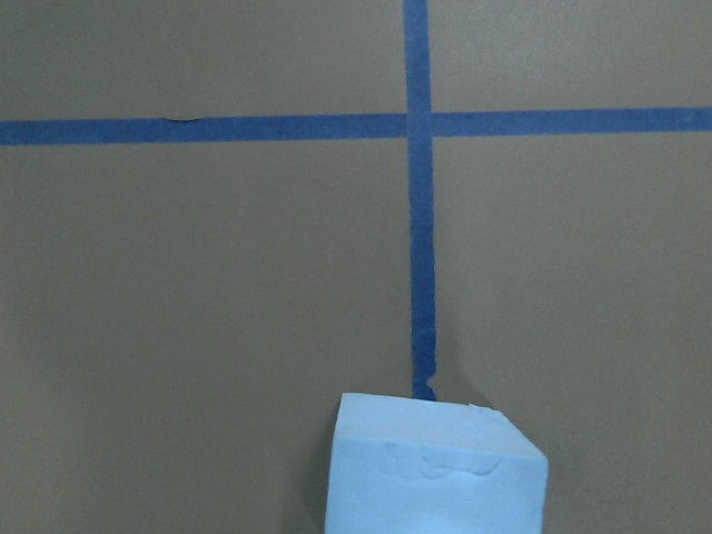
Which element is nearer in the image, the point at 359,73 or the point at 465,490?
the point at 465,490

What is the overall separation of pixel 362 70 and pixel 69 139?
0.118m

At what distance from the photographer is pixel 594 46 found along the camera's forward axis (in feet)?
0.668

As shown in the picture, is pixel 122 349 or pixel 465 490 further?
pixel 122 349

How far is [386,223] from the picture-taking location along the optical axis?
7.92 inches

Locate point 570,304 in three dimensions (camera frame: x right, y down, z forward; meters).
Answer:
(0.084, 0.015, 0.201)

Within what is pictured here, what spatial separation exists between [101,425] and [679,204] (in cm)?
24.3

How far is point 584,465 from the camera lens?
200 millimetres

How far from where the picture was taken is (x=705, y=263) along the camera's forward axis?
20.2 centimetres

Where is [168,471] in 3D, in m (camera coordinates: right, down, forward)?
(-0.073, 0.080, 0.198)

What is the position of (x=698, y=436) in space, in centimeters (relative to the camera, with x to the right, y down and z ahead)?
(13.4, 6.8, 20.1)

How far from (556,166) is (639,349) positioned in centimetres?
7.9

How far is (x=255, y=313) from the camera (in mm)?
200

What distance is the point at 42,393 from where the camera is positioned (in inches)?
7.84

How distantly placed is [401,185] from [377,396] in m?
0.081

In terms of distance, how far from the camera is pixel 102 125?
201mm

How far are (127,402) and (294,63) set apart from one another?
148 millimetres

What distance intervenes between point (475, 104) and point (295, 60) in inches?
2.88

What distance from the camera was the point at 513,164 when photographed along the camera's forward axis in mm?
202

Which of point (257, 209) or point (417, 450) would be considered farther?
point (257, 209)

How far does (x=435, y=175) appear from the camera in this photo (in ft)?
0.662
